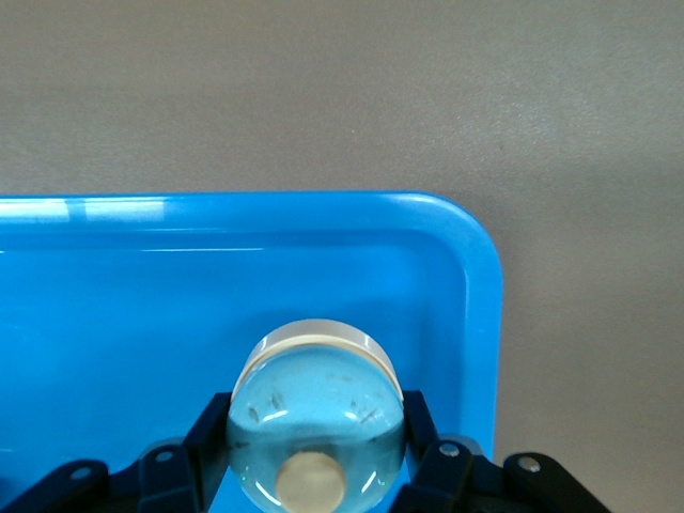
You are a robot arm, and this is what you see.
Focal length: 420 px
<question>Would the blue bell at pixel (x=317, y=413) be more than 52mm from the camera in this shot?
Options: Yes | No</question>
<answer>Yes</answer>
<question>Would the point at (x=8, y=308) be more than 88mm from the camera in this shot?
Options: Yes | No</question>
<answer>Yes</answer>
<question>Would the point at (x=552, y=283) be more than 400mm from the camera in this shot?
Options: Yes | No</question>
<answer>No</answer>
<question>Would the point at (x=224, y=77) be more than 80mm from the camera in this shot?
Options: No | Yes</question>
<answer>Yes</answer>
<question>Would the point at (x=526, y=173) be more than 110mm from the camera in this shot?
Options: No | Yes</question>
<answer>Yes</answer>
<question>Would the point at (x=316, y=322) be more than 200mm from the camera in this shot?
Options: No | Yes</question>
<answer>No</answer>
